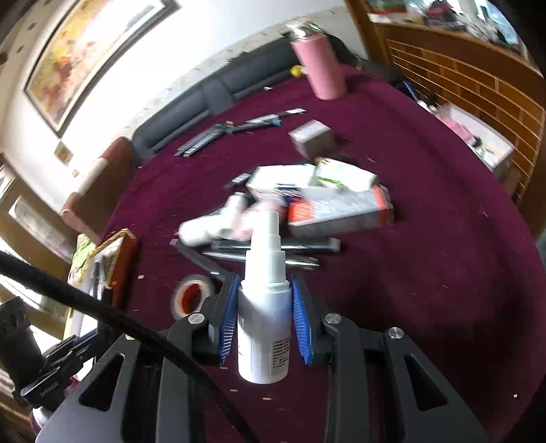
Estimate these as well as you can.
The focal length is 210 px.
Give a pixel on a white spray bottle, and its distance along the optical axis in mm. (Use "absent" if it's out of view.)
(265, 315), 100 mm

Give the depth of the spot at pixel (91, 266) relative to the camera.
404 mm

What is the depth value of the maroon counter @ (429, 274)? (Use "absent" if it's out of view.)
140 mm

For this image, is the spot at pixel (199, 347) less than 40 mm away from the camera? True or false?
false

